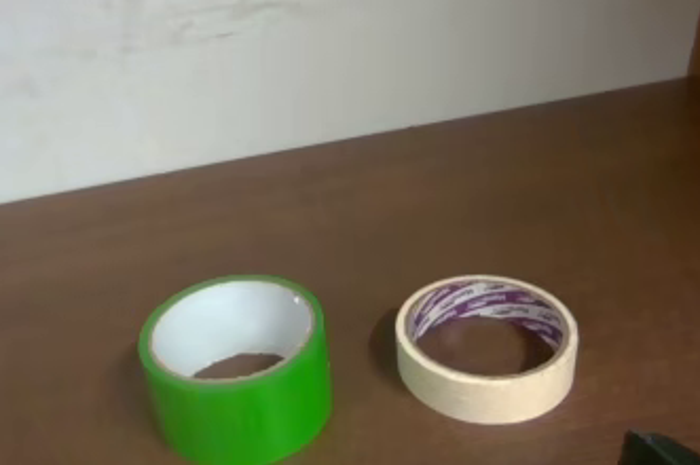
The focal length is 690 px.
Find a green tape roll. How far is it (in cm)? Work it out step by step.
Pixel: (237, 423)
Endpoints: (148, 384), (326, 361)
Size in pixels = sqrt((326 - 148)^2 + (384 - 361)^2) = 179 px
True size: about 8.2 cm
Distance from the camera = focal length * true size / size in pixels = 690 * 8.2 / 179 = 31.6 cm
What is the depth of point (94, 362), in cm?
40.1
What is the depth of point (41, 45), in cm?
55.8
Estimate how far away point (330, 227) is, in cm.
51.0
